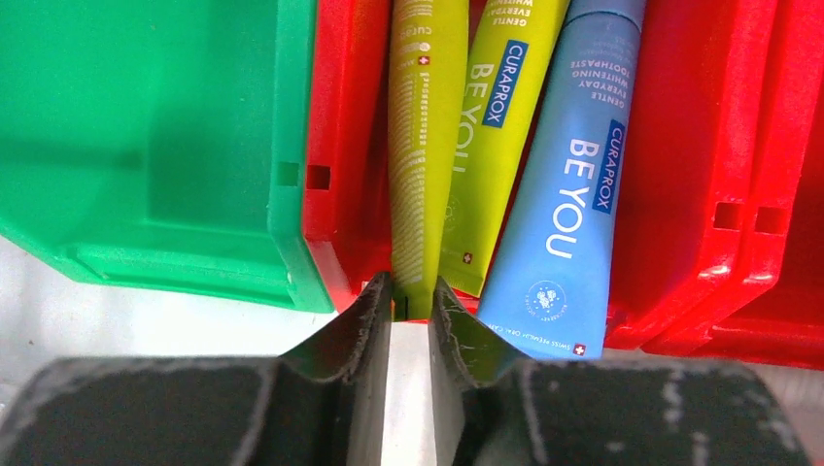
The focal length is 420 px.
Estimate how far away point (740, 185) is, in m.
0.11
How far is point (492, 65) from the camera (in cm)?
15.1
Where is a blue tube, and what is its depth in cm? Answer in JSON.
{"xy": [544, 298], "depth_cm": 14.3}
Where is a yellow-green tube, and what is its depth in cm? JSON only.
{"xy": [430, 21], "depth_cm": 13.9}
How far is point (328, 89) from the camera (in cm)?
11.7
